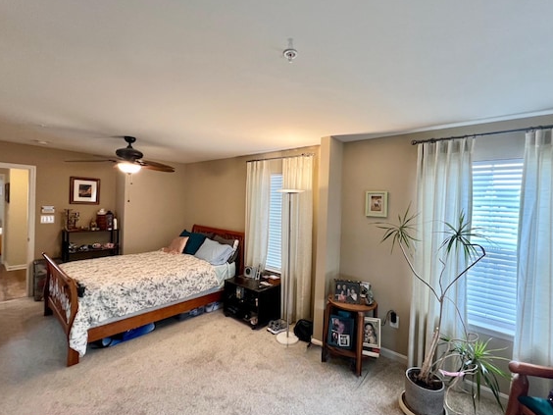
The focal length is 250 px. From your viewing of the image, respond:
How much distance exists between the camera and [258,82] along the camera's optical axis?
1.70 meters

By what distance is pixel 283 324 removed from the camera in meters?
3.42

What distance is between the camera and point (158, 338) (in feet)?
10.2

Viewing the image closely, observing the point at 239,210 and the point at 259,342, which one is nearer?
the point at 259,342

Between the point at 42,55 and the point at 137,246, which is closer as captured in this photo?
the point at 42,55

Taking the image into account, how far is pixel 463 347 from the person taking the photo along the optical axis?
197 centimetres

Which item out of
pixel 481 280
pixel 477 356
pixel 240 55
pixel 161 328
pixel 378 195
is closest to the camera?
pixel 240 55

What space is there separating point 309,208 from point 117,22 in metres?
2.58

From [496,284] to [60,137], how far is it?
5314 millimetres

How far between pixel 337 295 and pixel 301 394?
3.16ft

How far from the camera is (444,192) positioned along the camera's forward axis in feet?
7.57

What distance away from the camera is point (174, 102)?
2.13 metres

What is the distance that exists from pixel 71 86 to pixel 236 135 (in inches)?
60.5

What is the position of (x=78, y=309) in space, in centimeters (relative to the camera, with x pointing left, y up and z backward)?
(194, -101, -261)

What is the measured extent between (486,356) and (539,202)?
137 centimetres

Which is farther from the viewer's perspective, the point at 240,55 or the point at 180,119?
the point at 180,119

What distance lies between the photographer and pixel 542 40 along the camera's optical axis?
1.13m

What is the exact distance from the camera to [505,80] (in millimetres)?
1498

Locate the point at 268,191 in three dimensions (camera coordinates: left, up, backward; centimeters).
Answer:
(11, 24, -386)

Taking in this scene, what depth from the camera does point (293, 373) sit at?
248 centimetres

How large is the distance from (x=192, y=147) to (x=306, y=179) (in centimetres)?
181

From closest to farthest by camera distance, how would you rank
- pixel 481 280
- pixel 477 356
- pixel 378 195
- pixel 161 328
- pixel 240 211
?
pixel 477 356, pixel 481 280, pixel 378 195, pixel 161 328, pixel 240 211

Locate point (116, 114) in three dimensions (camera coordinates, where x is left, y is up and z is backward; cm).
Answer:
(151, 88, -248)
